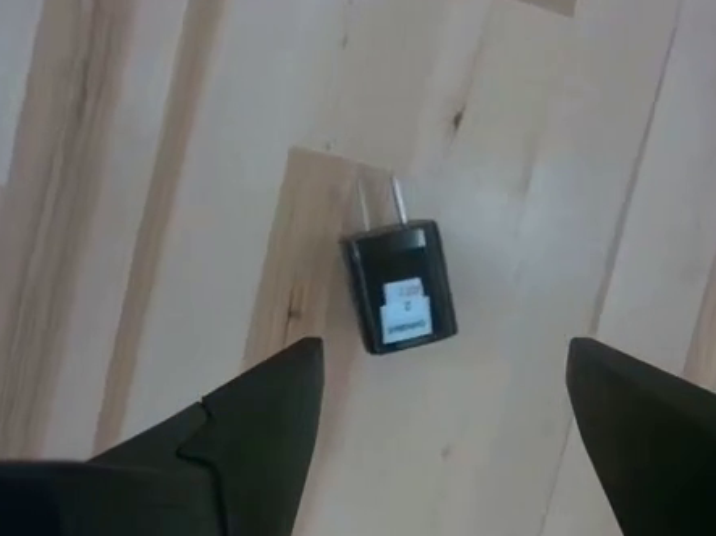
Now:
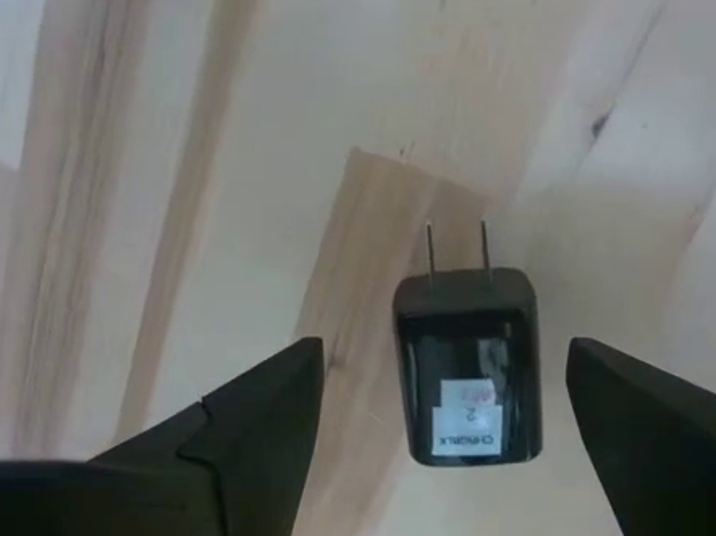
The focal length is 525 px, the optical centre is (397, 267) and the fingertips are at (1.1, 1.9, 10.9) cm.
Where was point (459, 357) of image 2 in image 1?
[394, 265]
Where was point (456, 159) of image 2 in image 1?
[366, 149]
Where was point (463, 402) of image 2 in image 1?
[400, 298]
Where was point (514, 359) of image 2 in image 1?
[431, 260]
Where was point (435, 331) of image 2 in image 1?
[375, 249]
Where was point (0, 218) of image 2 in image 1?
out of view
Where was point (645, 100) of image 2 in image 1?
[483, 105]
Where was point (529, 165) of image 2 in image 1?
[416, 148]
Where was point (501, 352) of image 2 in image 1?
[422, 257]
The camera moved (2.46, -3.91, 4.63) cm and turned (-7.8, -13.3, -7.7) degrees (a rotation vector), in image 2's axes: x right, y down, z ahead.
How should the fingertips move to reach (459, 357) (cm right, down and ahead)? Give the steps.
In image 1: (394, 265)
Lens distortion: small
With the camera's turn undone = (394, 265) rotated by (7.8, 13.3, 7.7) degrees = (524, 200)
Shift in y = 200 - 357 = -157 px
Pixels from centre = 200 - 267 = -67 px
Depth = (focal length × move down - pixels from centre × move ahead) / shift = (525 × (-3.91) - (-67) × 4.63) / (-157) = (-2052.75 - (-310.21)) / (-157) = -1742.54 / (-157) = 11.1 cm
Right of the camera = (x - centre x) × depth / focal length = (459 - 397) × 11.1 / 525 = 1.3 cm
Down from the camera = (y - centre y) × depth / focal length = (357 - 267) × 11.1 / 525 = 1.9 cm
From the fingertips = (right, down, depth) - fingertips = (1.3, 1.9, 11.1) - (1.1, 1.9, 10.9) = (0.2, 0.0, 0.2) cm
Would the fingertips close on that exact spot? yes
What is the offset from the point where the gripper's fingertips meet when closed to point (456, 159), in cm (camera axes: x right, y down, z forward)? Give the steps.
In image 1: (366, 149)
Lens distortion: small
With the camera's turn undone = (366, 149) rotated by (7.8, 13.3, 7.7) degrees = (512, 73)
Shift in y = 73 - 159 = -86 px
Pixels from centre = 73 - 267 = -194 px
Depth = (focal length × move down - pixels from centre × move ahead) / shift = (525 × (-3.91) - (-194) × 4.63) / (-86) = (-2052.75 - (-898.22)) / (-86) = -1154.53 / (-86) = 13.4 cm
Right of the camera = (x - centre x) × depth / focal length = (456 - 397) × 13.4 / 525 = 1.5 cm
Down from the camera = (y - centre y) × depth / focal length = (159 - 267) × 13.4 / 525 = -2.8 cm
From the fingertips = (right, down, depth) - fingertips = (1.5, -2.8, 13.4) - (1.1, 1.9, 10.9) = (0.4, -4.7, 2.5) cm
Would the fingertips close on that exact spot? no
